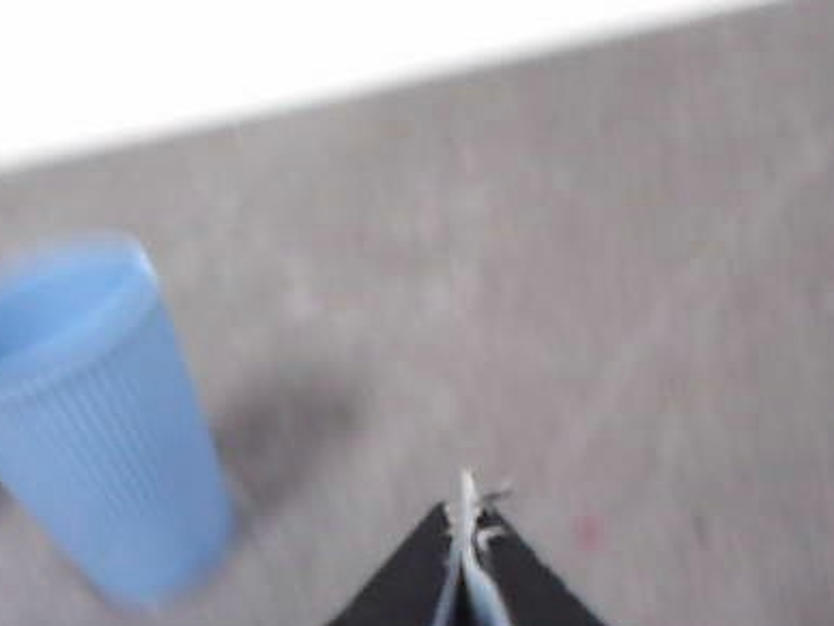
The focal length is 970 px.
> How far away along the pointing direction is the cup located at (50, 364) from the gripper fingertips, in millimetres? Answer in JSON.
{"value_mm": 156}
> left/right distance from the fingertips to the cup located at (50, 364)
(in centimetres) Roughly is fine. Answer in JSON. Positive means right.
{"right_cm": -12}
